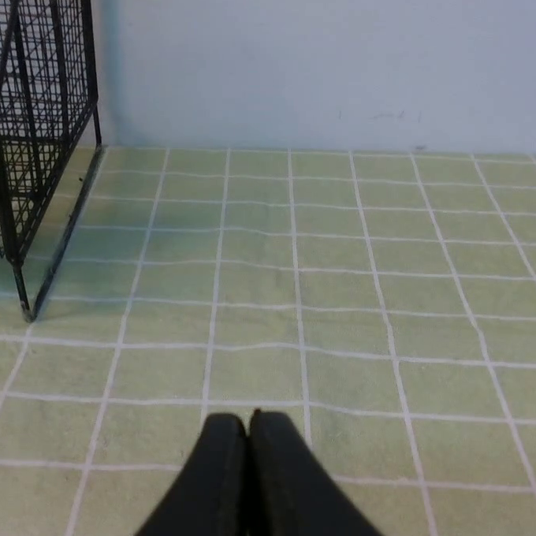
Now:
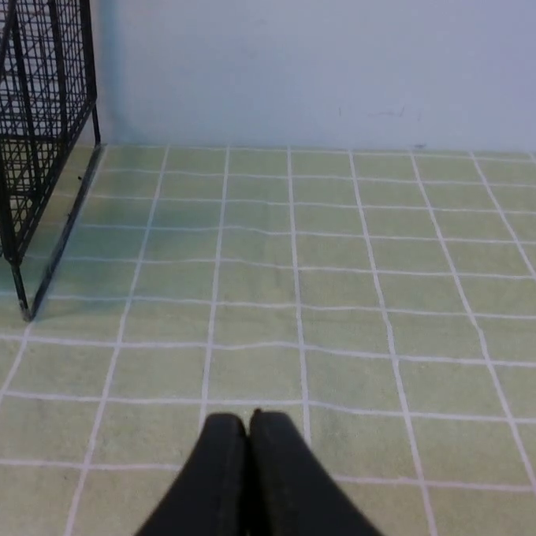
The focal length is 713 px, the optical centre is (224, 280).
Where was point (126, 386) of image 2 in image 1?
[127, 387]
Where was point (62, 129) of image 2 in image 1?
[63, 131]
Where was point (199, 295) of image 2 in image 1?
[200, 296]
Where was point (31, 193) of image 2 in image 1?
[32, 194]
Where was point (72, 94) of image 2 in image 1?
[74, 96]
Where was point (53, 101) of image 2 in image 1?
[55, 102]
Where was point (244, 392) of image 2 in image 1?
[245, 393]
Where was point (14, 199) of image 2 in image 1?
[16, 200]
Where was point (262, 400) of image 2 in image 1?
[262, 400]
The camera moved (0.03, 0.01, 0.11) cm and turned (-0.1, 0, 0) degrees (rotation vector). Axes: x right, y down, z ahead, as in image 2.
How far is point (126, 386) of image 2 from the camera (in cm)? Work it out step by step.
Match in image 1: (127, 387)
Lens distortion: small
Without the rotation = (127, 387) rotated by (0.1, 0, 0) degrees = (127, 386)
Shift in x = 127 - 126 = 1 px, too small to triangulate
Depth by eye ≈ 35.2 cm
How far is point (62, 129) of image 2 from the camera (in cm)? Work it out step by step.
Match in image 1: (63, 131)
Lens distortion: small
Without the rotation = (63, 131) rotated by (0.1, 0, 0) degrees = (63, 130)
Shift in x = 63 - 62 = 1 px, too small to triangulate
Depth by eye ≈ 47.2 cm
